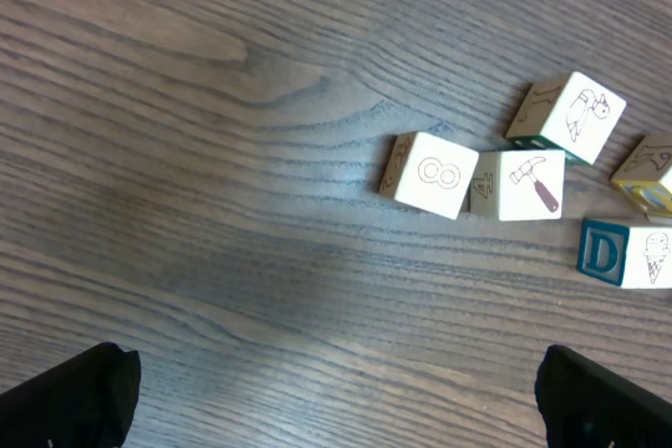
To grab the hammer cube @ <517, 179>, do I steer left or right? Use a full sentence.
In this image, the hammer cube @ <517, 179> sits on the gripper's right.
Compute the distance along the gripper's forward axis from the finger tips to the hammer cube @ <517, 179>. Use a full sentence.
In the gripper's forward direction, the gap from the tips to the hammer cube @ <517, 179> measures 9.3cm.
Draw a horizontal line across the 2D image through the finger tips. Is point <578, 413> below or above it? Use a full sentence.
Point <578, 413> appears below the finger tips in the 2D image.
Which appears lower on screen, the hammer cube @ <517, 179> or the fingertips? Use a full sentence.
In the frame, the fingertips appear lower than the hammer cube @ <517, 179>.
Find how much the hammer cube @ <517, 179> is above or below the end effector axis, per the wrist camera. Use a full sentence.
The up/down offset of the hammer cube @ <517, 179> from the tool axis, in the gripper's frame, is 1.3cm up.
